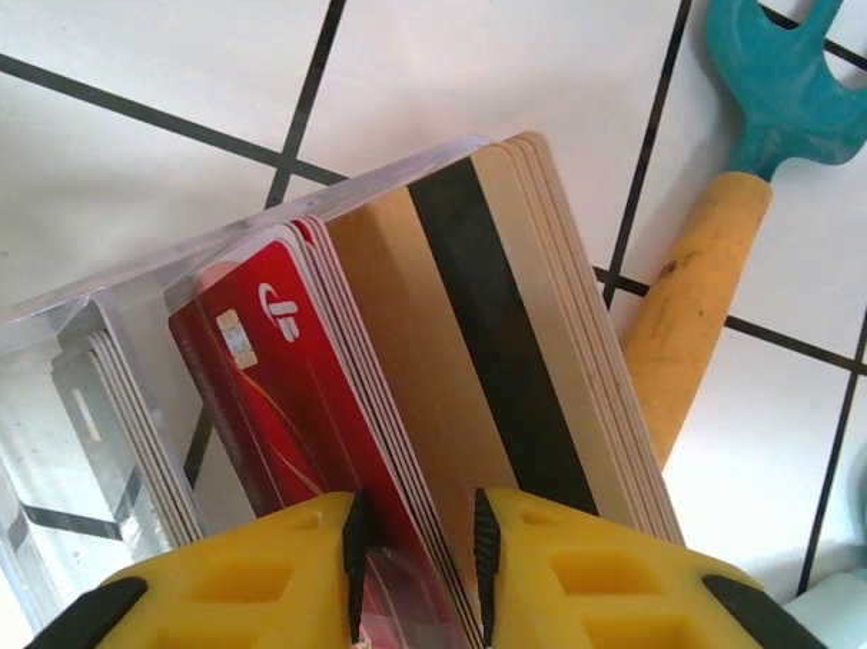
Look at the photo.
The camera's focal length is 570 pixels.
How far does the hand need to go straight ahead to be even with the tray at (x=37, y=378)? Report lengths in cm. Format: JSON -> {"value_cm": 4.4}
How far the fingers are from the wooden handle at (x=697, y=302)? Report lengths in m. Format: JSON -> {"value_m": 0.104}
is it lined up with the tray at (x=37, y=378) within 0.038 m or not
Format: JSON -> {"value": false}
